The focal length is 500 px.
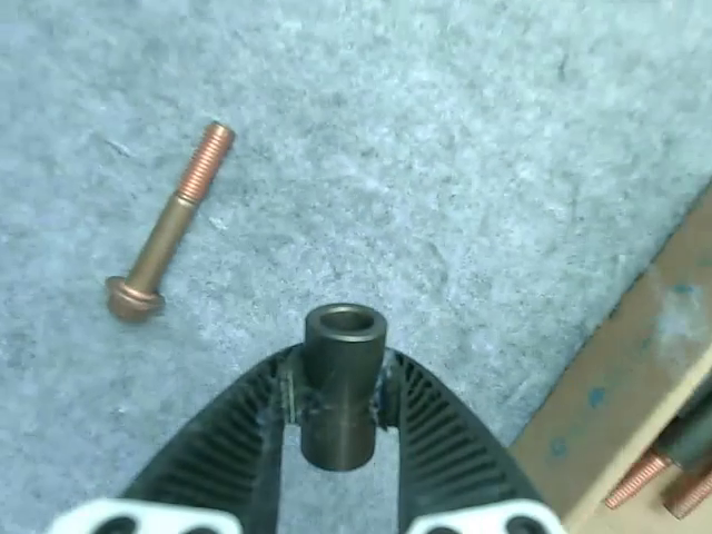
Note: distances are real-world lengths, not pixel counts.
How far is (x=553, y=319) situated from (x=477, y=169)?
64mm

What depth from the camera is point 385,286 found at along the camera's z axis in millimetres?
187

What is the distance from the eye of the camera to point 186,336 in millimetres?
190

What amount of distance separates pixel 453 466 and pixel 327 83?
0.132 m

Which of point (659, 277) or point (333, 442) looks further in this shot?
point (659, 277)

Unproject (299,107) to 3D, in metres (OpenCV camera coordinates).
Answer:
(-0.024, -0.055, 0.173)

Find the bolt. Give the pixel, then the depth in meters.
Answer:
[170,223], 0.172 meters

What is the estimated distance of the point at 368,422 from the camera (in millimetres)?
119

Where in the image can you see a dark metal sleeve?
(343,389)

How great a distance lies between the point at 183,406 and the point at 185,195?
3.26 inches

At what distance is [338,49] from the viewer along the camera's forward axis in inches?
6.66

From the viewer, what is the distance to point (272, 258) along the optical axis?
0.184m

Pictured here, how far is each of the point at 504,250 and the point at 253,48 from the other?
11.3 centimetres

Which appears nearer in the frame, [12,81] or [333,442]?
[333,442]

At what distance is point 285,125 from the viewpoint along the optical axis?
174 mm

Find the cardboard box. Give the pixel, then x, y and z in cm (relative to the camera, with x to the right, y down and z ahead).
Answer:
(634, 413), at (8.0, 4.4, 15.1)

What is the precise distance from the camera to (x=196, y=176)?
0.170 m

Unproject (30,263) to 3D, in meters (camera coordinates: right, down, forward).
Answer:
(-0.123, -0.002, 0.182)

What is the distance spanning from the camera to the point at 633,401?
0.154 m
